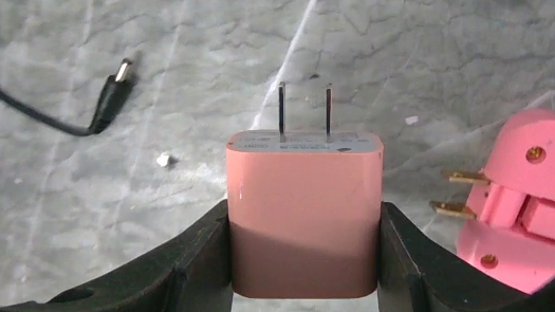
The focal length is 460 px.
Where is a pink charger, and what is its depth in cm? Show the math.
Location: (302, 179)
Edges: (227, 193), (381, 193)
Apparent size = 381 - 227 = 154 px
True size ≈ 4.1 cm
Distance = focal length · true size / apparent size = 460 · 4.1 / 154 = 12.2 cm
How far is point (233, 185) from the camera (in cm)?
12.1
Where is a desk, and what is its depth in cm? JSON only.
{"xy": [82, 230], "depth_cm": 20.4}
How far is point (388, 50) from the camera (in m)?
0.154
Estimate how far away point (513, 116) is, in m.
0.152
